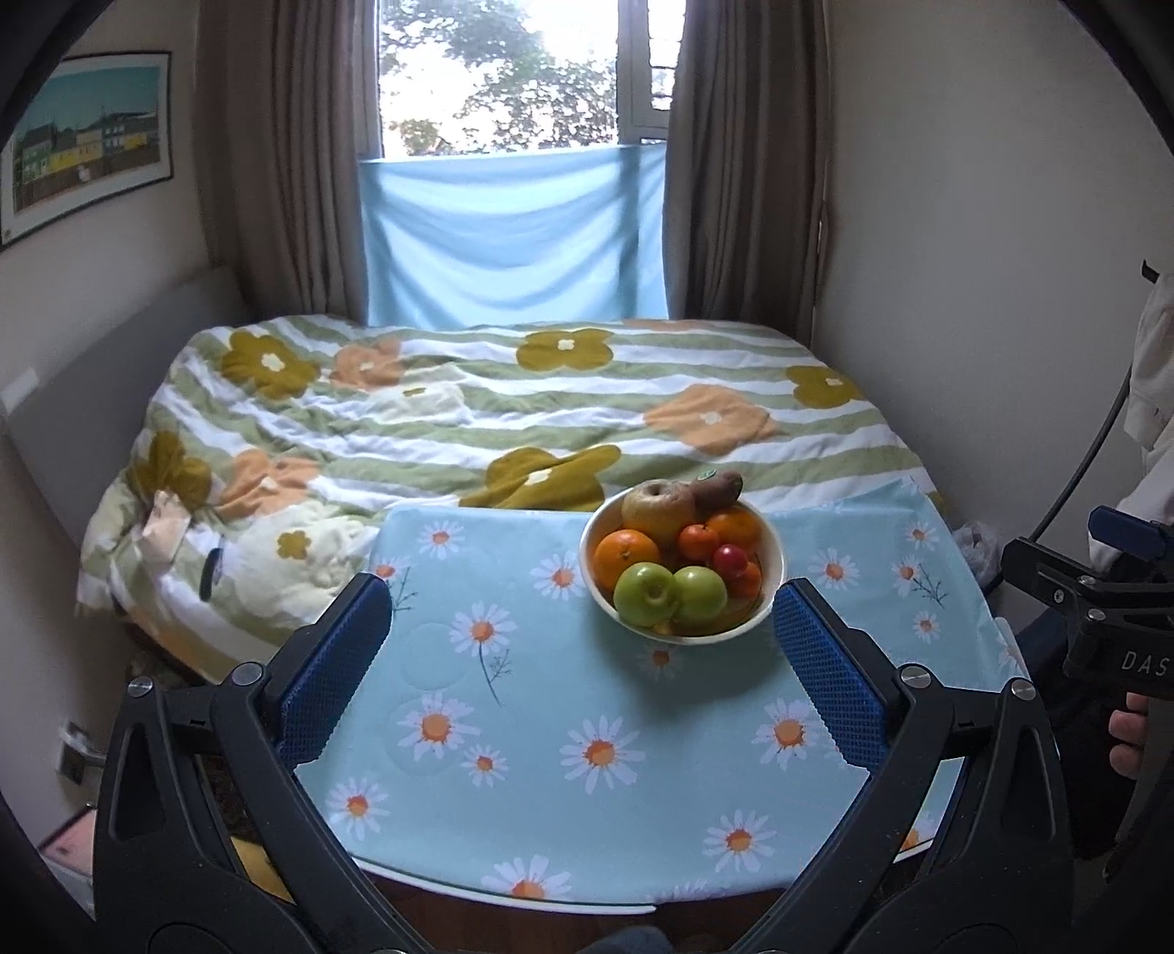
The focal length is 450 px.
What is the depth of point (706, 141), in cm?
118.6
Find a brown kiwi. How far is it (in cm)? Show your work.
Location: (715, 492)
Opposite edges: (694, 499), (742, 479)
Size in pixels = √((742 - 694)² + (499 - 479)²) = 52 px
True size ≈ 5.2 cm
Distance = focal length · true size / size in pixels = 450 · 5.2 / 52 = 45.0 cm
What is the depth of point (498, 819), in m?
0.24
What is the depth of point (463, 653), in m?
0.36
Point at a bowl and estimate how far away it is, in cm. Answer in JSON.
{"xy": [739, 617], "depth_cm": 37.0}
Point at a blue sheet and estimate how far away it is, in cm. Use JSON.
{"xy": [552, 233], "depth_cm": 147.5}
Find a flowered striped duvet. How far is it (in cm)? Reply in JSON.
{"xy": [287, 432], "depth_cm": 92.7}
